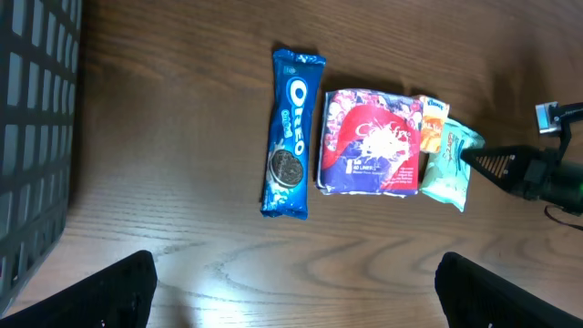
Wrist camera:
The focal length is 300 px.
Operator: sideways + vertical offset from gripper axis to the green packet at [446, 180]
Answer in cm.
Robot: 21.5 cm right / 13.2 cm down
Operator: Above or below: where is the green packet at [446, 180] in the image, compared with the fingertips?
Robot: above
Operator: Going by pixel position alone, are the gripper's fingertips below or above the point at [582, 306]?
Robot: above
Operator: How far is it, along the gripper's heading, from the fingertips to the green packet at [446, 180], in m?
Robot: 0.293 m
